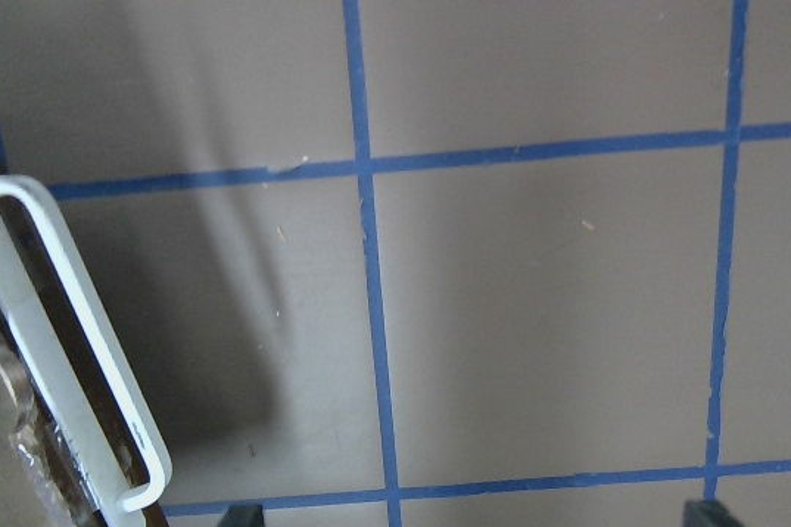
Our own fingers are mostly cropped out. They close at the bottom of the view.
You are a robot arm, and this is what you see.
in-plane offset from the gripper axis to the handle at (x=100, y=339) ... left: 6 inches; up: 0 inches
